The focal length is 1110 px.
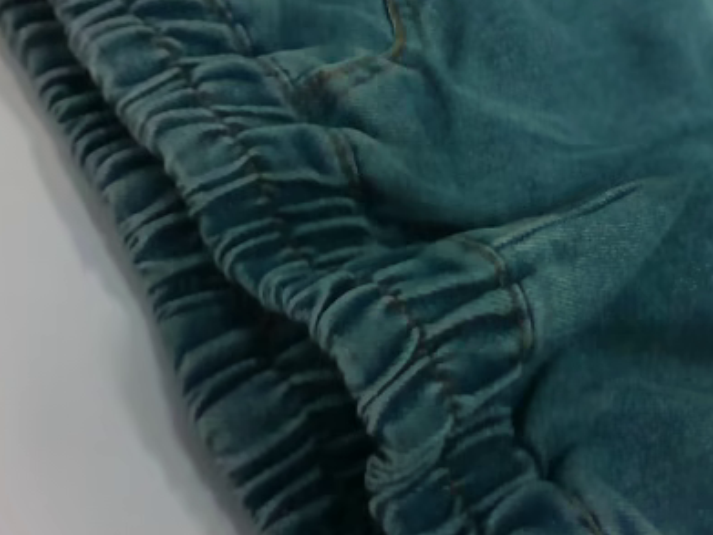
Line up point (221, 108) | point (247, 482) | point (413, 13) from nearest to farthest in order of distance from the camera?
point (247, 482) < point (221, 108) < point (413, 13)

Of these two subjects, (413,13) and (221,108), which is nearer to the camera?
(221,108)

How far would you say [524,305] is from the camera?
0.221 meters

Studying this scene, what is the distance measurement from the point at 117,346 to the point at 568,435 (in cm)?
9.1

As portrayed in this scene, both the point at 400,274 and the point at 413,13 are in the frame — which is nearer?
the point at 400,274

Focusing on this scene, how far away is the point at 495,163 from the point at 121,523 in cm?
12.2

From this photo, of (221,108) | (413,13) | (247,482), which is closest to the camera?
(247,482)

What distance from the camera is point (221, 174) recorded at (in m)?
0.224

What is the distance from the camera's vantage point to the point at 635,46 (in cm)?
33.7

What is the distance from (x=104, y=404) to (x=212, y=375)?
0.020 m

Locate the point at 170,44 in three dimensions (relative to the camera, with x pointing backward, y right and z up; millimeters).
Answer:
(-245, -40, 49)

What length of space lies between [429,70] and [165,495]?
13.2 cm

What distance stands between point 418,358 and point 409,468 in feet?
0.066

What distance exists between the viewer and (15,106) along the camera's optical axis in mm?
238

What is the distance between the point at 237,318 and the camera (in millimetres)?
218

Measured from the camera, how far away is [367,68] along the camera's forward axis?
26.6 centimetres

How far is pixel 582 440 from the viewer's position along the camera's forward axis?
0.226 m

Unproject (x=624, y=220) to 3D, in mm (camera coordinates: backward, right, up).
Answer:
(-254, 62, 11)

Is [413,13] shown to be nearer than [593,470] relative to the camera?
No

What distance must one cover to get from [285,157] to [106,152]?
0.036 meters

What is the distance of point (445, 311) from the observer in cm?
21.3

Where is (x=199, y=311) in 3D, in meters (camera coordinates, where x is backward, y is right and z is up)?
(-0.217, -0.030, -0.008)

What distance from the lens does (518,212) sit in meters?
0.256
